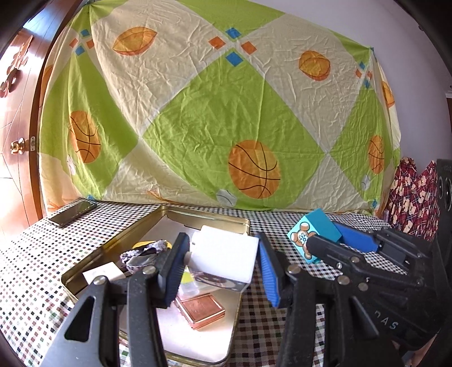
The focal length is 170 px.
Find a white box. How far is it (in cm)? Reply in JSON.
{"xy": [226, 255], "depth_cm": 9.8}
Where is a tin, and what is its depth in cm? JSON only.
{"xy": [84, 260], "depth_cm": 16.4}
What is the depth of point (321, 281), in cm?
6.9
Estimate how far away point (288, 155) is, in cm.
45.3
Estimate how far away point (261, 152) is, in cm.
44.5
